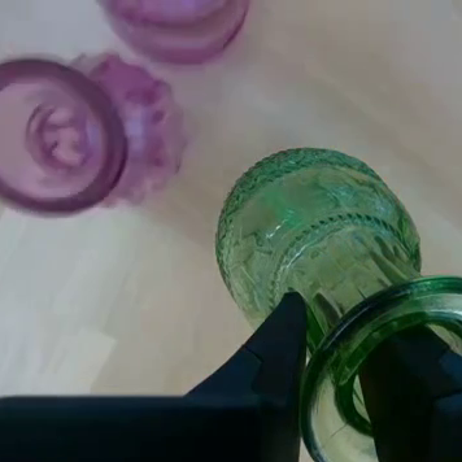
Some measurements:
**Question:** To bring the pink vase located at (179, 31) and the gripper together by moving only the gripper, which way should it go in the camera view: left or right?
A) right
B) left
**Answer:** B

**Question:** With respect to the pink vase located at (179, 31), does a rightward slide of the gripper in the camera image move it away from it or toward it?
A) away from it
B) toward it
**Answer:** A

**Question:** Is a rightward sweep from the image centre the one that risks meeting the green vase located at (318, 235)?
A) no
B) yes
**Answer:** B

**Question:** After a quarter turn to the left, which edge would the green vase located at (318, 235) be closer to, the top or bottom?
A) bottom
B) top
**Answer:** B

